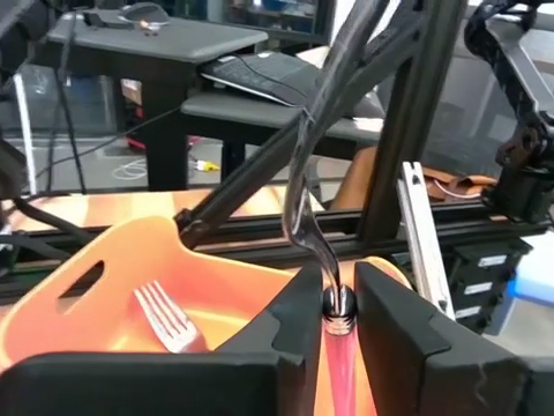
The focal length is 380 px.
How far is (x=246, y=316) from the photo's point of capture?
0.30m

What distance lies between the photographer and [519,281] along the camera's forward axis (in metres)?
0.57

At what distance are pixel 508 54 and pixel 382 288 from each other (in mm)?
560

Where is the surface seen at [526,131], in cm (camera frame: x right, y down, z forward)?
(31.4, -9.7, 44.8)

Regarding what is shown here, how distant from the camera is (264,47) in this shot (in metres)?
1.08

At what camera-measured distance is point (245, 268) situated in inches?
11.15

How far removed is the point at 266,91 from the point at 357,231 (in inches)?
14.26

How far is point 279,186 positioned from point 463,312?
300mm

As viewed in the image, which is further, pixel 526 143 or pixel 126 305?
pixel 526 143

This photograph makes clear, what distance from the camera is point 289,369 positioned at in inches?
1.56

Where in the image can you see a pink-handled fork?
(341, 354)

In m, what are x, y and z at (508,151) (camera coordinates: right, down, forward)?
(0.307, -0.074, 0.474)

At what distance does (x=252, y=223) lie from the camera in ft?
1.31

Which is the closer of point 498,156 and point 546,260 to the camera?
point 498,156

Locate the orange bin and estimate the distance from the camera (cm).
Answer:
(102,277), 25.5 cm

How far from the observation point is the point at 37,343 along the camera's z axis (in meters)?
0.20

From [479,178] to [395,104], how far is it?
62.2 cm

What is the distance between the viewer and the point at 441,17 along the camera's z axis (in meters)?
0.28

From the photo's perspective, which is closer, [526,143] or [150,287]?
[150,287]
